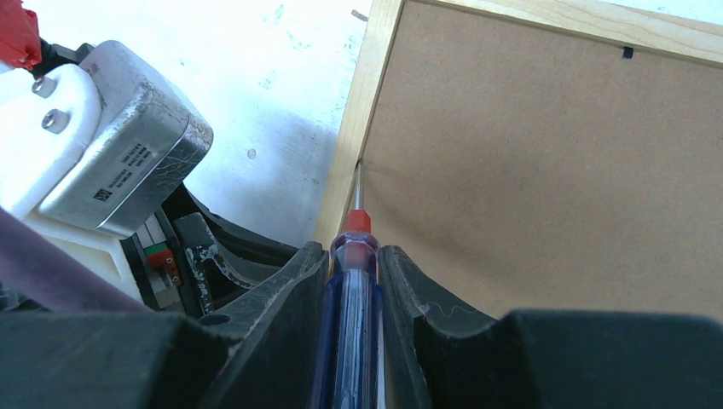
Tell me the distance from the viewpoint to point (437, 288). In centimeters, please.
9.6 centimeters
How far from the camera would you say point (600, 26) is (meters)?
0.182 meters
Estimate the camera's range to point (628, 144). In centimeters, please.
19.0 centimeters
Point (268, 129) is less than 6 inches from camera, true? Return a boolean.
false
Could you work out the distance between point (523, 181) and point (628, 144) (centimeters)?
5.4 centimeters
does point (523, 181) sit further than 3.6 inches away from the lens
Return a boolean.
true
